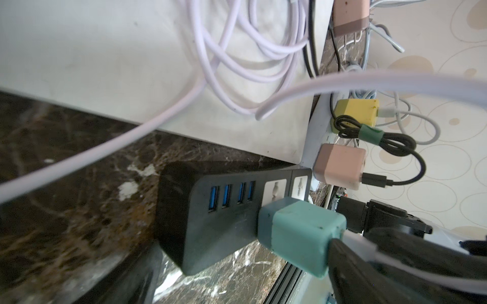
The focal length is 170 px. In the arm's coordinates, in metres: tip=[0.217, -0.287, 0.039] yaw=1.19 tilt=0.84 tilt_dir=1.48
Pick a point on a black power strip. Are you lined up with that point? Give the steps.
Black power strip: pixel (210, 224)
Where the gripper would land if lowered vertically: (229, 239)
Offset right in the picture ≈ -0.012 m
Offset up in the picture ≈ 0.016 m
Picture right, in the arm's axes = (cos(yaw), sin(yaw)) = (cos(1.19), sin(1.19)) = (0.372, 0.928)
Picture up, in the arm's axes = (-sin(yaw), cos(yaw)) = (-0.928, 0.372)
Move = offset right × picture right + offset up × picture up = -0.012 × (0.372, 0.928) + 0.016 × (-0.928, 0.372) = (-0.019, -0.005) m
Target = tip + move = (0.217, -0.287) + (-0.019, -0.005) = (0.198, -0.292) m
Distance to move = √((-0.019)² + (-0.005)²) = 0.01965 m
Lined up (within 0.02 m)? 0.01965 < 0.02, so yes
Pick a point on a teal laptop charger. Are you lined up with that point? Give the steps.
Teal laptop charger: pixel (300, 236)
Where the gripper would land if lowered vertically: (229, 239)
Offset right in the picture ≈ 0.025 m
Offset up in the picture ≈ 0.004 m
Picture right, in the arm's axes = (cos(yaw), sin(yaw)) = (cos(1.19), sin(1.19)) = (0.372, 0.928)
Picture up, in the arm's axes = (-sin(yaw), cos(yaw)) = (-0.928, 0.372)
Move = offset right × picture right + offset up × picture up = 0.025 × (0.372, 0.928) + 0.004 × (-0.928, 0.372) = (0.006, 0.025) m
Target = tip + move = (0.217, -0.287) + (0.006, 0.025) = (0.223, -0.262) m
Distance to move = √(0.006² + 0.025²) = 0.026 m
Lined up (within 0.02 m)? 0.026 ≥ 0.02, so no
